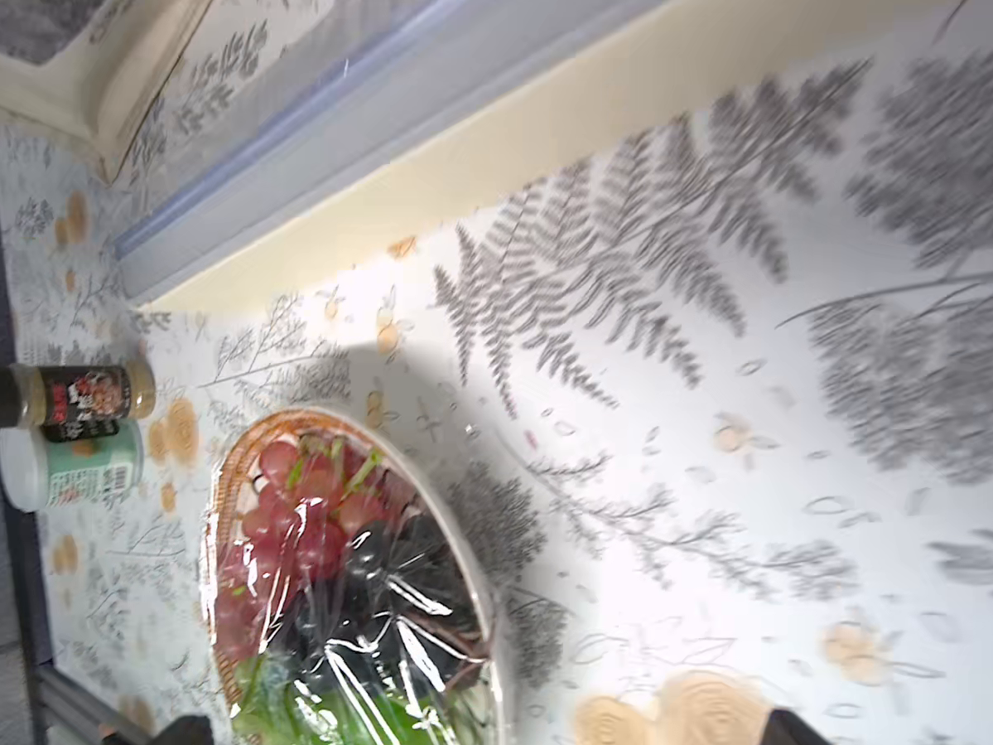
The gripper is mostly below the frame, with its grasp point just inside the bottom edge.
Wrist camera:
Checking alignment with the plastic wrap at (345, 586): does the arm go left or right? Left
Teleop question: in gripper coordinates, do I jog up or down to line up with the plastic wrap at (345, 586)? Down
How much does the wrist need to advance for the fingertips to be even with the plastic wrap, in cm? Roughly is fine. 11 centimetres
